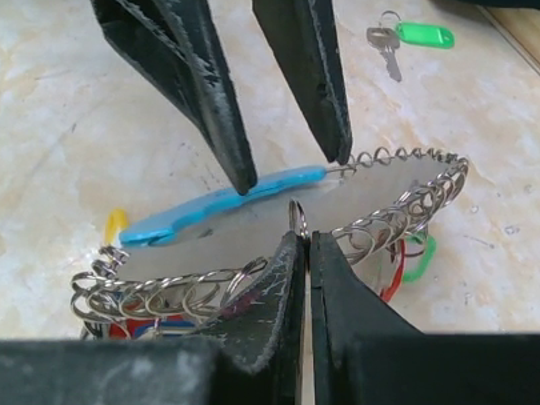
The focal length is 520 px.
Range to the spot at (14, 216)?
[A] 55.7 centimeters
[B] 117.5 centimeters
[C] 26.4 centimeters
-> [C]
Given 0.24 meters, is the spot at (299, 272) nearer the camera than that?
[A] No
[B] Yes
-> [B]
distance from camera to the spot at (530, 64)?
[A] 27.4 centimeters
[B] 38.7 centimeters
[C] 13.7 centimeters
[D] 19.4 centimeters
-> [B]
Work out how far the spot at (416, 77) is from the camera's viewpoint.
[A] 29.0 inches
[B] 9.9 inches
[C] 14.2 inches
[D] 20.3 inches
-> [C]
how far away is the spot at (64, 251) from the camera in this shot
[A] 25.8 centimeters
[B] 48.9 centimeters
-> [A]
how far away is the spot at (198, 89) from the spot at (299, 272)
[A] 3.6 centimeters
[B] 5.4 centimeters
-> [B]
